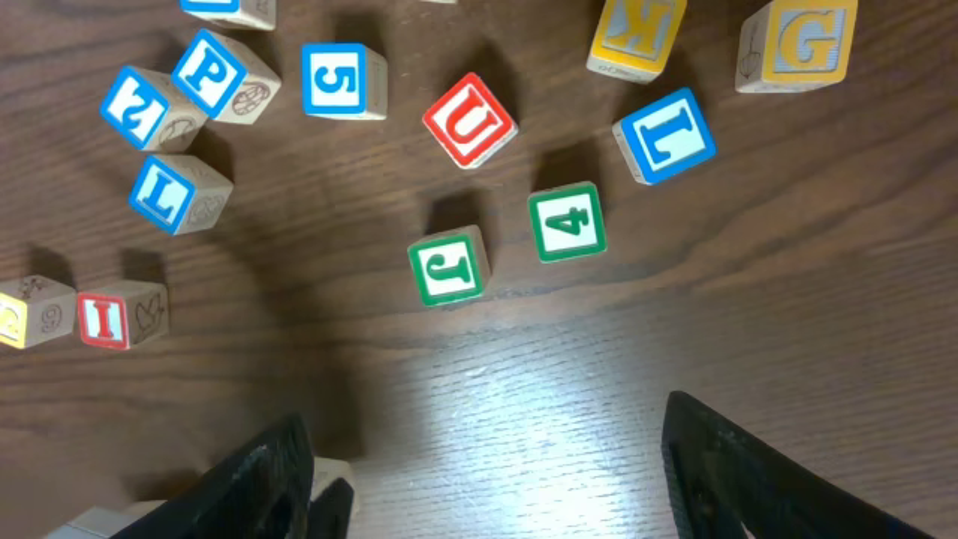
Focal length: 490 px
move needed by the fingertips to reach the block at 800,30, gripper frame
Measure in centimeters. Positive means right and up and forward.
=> [12.3, 7.7, 13.2]
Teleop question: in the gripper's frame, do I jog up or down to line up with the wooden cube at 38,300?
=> down
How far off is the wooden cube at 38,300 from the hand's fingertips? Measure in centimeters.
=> 30.7
